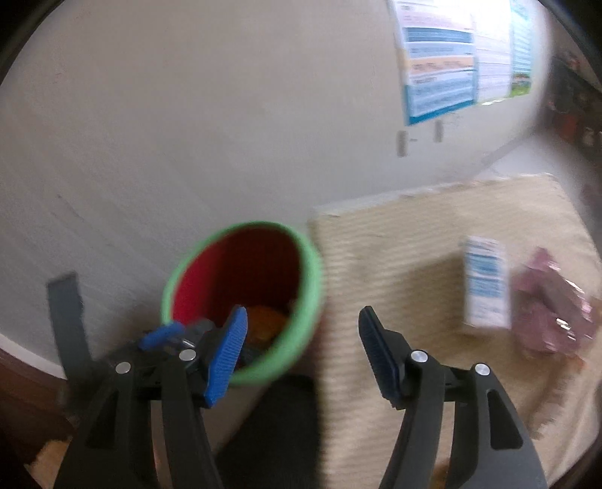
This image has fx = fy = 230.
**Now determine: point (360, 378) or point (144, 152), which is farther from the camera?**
Point (144, 152) lies farther out.

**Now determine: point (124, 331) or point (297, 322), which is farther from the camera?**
Point (124, 331) lies farther out.

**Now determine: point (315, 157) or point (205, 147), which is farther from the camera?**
Point (315, 157) lies farther out.

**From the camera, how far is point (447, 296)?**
It's roughly 8.9 inches from the lens.

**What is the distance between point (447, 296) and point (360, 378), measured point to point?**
About 5.4 inches.

